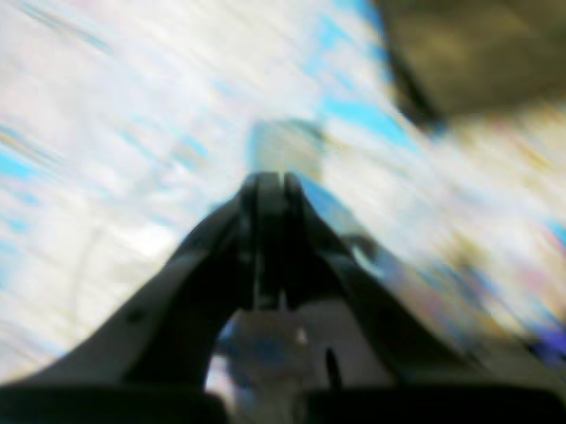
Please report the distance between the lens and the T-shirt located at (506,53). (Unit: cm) The camera is 14.1 centimeters from the T-shirt located at (506,53).
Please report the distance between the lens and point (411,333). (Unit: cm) The camera is 6.1 centimeters from point (411,333).
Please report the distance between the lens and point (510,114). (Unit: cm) The camera is 14.3 centimeters from point (510,114).
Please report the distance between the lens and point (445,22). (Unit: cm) The camera is 14.5 centimeters from point (445,22).
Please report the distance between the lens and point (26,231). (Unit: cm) The camera is 18.2 centimeters from point (26,231).
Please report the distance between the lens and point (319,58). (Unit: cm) The camera is 15.5 centimeters from point (319,58).
